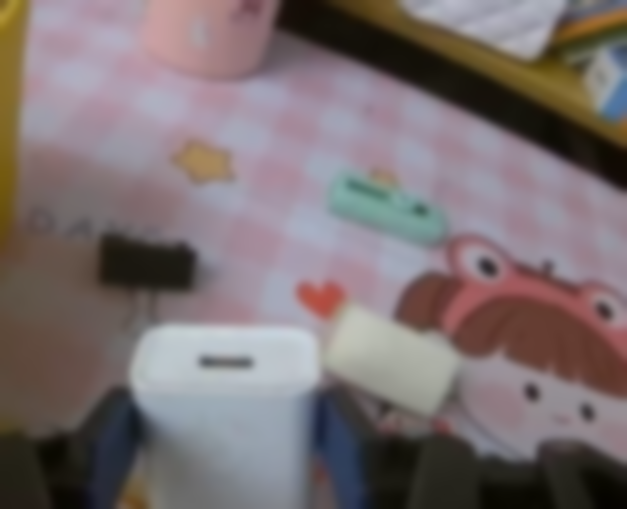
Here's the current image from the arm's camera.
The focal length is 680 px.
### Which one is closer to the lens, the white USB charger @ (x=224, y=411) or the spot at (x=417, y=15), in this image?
white USB charger @ (x=224, y=411)

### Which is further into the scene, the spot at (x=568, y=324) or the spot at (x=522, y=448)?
spot at (x=568, y=324)

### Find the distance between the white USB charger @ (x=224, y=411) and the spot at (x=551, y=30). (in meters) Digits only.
0.471

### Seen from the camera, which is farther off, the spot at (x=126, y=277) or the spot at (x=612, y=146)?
spot at (x=612, y=146)

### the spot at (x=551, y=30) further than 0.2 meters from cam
yes

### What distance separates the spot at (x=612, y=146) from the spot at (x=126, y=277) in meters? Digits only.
0.441

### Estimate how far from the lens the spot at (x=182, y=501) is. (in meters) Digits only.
0.142

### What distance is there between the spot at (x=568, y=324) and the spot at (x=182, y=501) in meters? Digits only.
0.309

